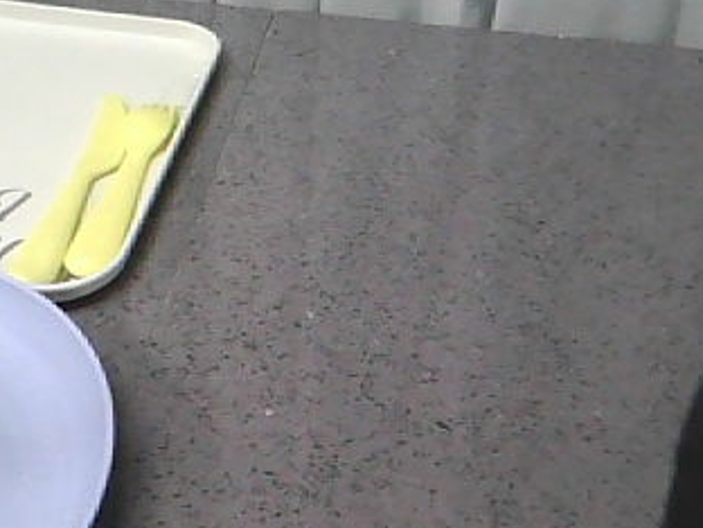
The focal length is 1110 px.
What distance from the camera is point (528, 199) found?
0.57m

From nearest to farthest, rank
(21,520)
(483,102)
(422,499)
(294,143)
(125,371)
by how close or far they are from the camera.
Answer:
1. (21,520)
2. (422,499)
3. (125,371)
4. (294,143)
5. (483,102)

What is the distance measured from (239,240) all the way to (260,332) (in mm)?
66

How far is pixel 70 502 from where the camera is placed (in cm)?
36.8

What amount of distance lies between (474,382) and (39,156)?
0.831 ft

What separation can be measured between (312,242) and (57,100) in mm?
183

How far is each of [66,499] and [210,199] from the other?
20.7 centimetres

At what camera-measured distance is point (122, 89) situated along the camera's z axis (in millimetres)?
618

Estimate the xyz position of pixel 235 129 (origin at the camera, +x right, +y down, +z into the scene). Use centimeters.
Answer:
(-6.3, -7.3, 59.8)

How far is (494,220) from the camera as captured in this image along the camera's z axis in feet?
1.80

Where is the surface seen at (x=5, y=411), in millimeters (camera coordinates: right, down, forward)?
(-130, 55, 412)

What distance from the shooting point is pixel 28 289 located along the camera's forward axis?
42.8 cm

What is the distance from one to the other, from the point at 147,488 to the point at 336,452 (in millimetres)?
72

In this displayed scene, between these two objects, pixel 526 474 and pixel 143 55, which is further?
pixel 143 55

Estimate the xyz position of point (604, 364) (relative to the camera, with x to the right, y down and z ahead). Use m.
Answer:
(0.104, 0.041, 0.472)

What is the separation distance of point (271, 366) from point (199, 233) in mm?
97

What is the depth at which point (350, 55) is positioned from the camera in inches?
26.68

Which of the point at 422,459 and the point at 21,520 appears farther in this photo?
the point at 422,459

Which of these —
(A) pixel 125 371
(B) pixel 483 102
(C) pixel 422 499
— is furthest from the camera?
(B) pixel 483 102

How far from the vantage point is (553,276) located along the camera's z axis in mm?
516

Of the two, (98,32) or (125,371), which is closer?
(125,371)

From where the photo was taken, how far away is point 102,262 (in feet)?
1.58

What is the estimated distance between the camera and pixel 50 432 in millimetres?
399
